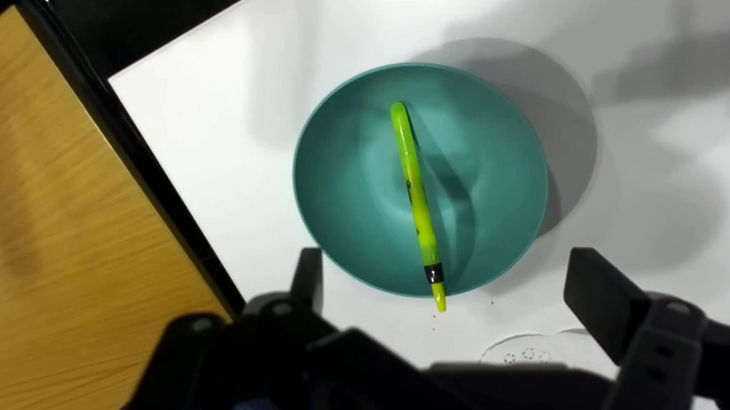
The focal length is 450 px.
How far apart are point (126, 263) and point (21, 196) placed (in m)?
0.122

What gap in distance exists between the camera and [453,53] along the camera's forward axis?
12.98 inches

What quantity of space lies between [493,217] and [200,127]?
25.7 cm

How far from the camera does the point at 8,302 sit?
0.529m

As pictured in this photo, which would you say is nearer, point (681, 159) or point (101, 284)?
point (681, 159)

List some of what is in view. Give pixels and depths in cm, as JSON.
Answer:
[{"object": "green bowl", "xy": [348, 175], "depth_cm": 37.1}, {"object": "yellow pen", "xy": [419, 206], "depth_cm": 35.3}]

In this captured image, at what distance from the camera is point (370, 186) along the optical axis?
38.0cm

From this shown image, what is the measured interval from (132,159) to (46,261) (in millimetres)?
177

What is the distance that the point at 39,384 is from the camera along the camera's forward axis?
58.7 cm

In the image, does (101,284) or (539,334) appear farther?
(101,284)

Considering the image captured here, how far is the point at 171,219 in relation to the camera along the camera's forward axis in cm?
44.4

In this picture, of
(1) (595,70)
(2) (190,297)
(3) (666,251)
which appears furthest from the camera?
(2) (190,297)

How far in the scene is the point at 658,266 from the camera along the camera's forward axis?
36.4cm

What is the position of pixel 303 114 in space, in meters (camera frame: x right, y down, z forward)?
(-0.050, -0.074, 0.370)

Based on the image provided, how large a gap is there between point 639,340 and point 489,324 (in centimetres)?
33.8

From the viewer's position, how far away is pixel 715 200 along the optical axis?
1.099 feet

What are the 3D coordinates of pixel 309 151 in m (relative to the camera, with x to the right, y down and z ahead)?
(-0.041, -0.040, 0.334)

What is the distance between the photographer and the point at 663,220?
348mm
